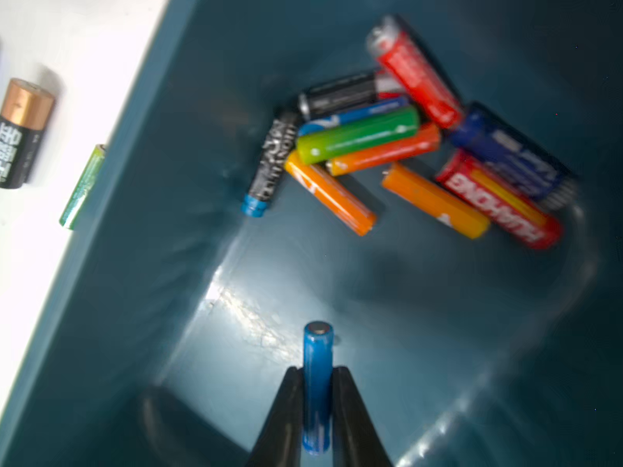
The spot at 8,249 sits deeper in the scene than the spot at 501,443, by 3.7 cm.
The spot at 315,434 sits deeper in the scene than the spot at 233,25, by 2.7 cm.
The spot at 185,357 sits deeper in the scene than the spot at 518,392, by 2.9 cm.
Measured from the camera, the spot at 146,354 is 12.4 cm away.
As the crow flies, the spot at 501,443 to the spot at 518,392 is 2.0 cm.
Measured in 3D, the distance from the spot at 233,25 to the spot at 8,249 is 17.4 cm.
